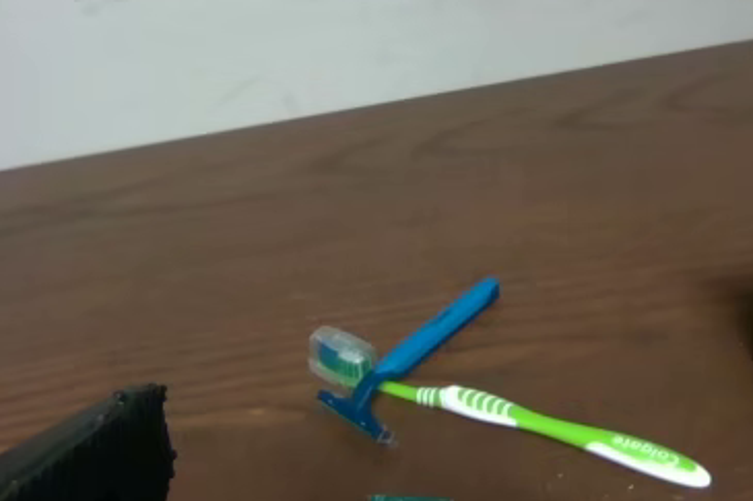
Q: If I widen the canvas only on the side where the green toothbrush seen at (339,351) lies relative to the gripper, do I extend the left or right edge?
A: Left.
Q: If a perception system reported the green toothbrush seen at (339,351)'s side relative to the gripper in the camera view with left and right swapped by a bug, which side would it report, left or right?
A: Right.
